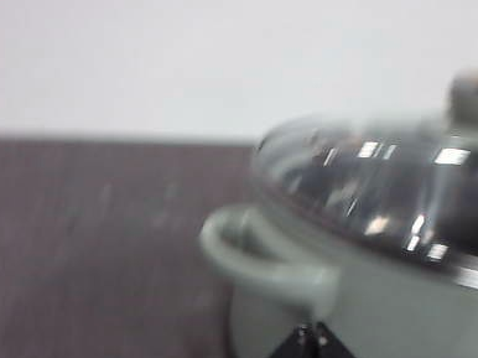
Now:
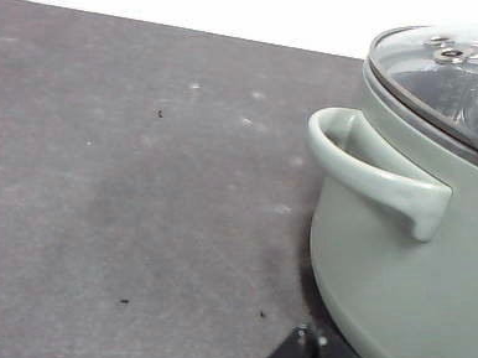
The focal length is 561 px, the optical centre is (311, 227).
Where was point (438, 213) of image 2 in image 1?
[331, 298]
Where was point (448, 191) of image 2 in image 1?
[336, 276]
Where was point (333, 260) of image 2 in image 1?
[252, 351]
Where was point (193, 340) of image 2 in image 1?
out of view
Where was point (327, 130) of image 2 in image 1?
[223, 232]
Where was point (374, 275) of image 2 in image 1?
out of view
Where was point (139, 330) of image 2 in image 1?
out of view
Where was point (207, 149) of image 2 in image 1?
[122, 255]
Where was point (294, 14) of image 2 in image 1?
[197, 110]
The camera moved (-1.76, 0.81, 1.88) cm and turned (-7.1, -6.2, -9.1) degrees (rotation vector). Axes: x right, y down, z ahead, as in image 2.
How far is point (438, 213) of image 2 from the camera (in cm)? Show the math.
Match in image 1: (331, 298)
Lens distortion: small
With the camera's turn undone = (331, 298) rotated by (7.1, 6.2, 9.1) degrees = (386, 236)
Parallax in x = 386 - 438 = -52 px
Pixels from centre = 386 - 311 = 75 px
Depth = (focal length * move right - pixels from centre * move ahead) / parallax = (561 * (-1.76) - 75 * 1.88) / (-52) = (-987.36 - 141) / (-52) = -1128.36 / (-52) = 21.7 cm
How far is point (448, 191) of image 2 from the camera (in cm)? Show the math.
Match in image 1: (336, 276)
Lens distortion: small
With the camera's turn undone = (336, 276) rotated by (7.1, 6.2, 9.1) degrees = (394, 215)
Parallax in x = 394 - 448 = -54 px
Pixels from centre = 394 - 311 = 83 px
Depth = (focal length * move right - pixels from centre * move ahead) / parallax = (561 * (-1.76) - 83 * 1.88) / (-54) = (-987.36 - 156.04) / (-54) = -1143.4 / (-54) = 21.2 cm
